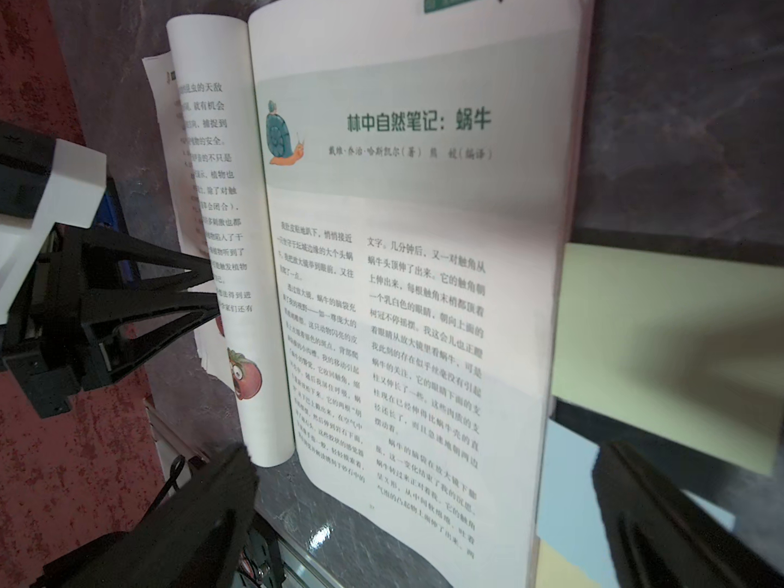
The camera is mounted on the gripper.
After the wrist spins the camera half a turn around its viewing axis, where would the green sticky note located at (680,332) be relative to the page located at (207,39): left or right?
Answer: left
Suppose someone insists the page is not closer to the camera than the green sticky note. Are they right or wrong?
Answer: right
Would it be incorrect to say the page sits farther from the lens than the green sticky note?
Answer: no
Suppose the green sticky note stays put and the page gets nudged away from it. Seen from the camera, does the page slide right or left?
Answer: left
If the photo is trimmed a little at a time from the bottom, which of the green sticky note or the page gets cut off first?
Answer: the green sticky note
